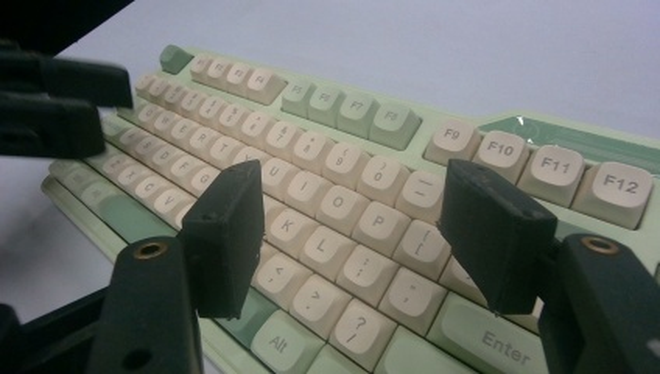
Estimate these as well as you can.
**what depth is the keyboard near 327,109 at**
Maybe 166 millimetres.

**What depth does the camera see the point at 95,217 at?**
It's about 185 millimetres away.

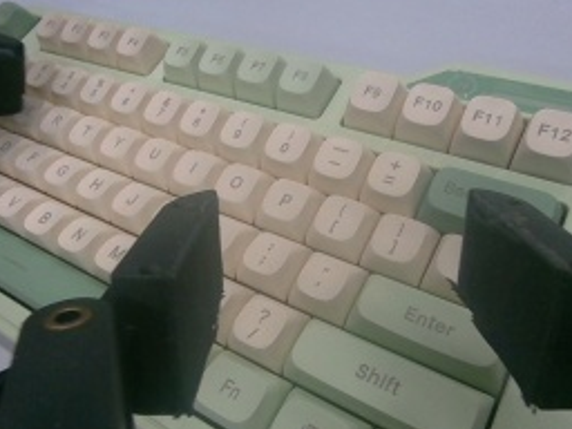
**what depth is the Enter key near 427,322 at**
Maybe 120 millimetres.

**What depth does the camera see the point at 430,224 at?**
It's about 138 millimetres away.

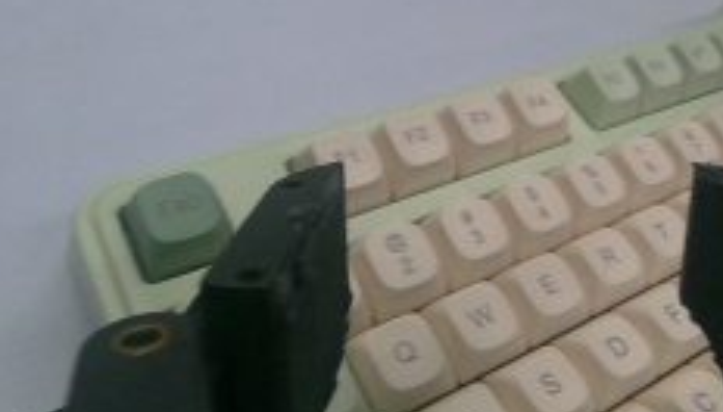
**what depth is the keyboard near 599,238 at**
Maybe 156 millimetres.

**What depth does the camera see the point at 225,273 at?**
It's about 75 millimetres away.

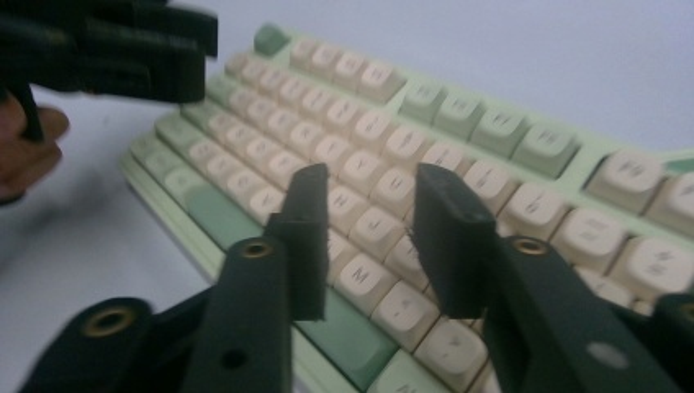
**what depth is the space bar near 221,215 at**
Maybe 161 millimetres.

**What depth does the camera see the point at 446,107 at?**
It's about 155 millimetres away.

